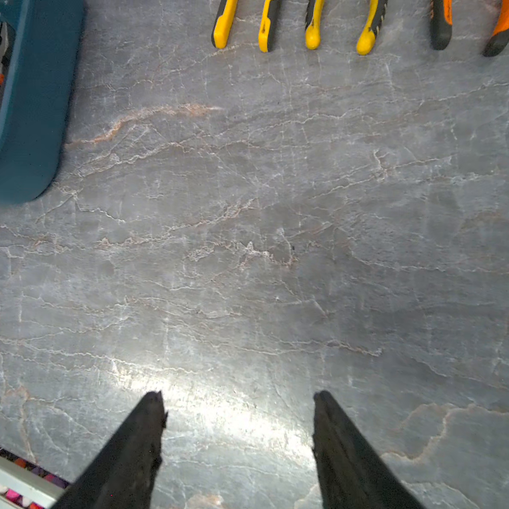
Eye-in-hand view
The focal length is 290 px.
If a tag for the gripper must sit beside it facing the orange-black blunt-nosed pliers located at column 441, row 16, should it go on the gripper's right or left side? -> right
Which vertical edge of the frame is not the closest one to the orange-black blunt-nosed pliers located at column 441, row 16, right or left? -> left
